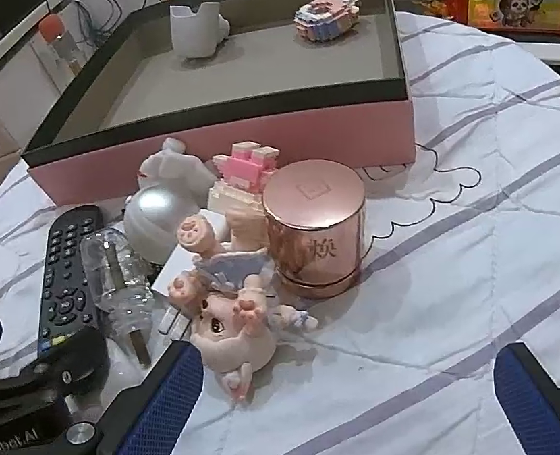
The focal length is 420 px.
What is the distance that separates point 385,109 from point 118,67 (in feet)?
1.016

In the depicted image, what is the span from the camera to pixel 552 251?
0.580 ft

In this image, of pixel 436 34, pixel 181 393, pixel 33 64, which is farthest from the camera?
pixel 33 64

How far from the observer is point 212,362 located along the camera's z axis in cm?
17.3

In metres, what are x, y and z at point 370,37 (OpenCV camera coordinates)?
(0.076, -0.170, 0.336)

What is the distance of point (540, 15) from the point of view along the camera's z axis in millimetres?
771

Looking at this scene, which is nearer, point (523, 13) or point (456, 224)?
point (456, 224)

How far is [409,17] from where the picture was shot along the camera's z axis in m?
0.354

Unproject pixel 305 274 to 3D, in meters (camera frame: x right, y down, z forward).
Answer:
(0.012, 0.021, 0.189)

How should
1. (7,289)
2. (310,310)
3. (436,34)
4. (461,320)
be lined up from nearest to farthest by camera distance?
(461,320) < (310,310) < (7,289) < (436,34)

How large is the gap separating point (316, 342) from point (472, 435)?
0.270 feet

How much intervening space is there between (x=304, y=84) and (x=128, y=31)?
0.773 feet

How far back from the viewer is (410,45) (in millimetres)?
317

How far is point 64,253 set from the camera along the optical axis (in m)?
0.253

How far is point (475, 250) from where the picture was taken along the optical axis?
0.191 meters

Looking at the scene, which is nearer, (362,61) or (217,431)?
(217,431)

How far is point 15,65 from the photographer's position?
3.024 ft

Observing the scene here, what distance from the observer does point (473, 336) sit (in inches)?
6.52

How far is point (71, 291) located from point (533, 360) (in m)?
0.233

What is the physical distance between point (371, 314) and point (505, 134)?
14.7 centimetres

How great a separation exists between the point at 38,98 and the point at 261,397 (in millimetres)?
1189

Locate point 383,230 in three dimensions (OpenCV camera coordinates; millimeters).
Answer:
(54, 2, 215)

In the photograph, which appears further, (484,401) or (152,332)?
(152,332)
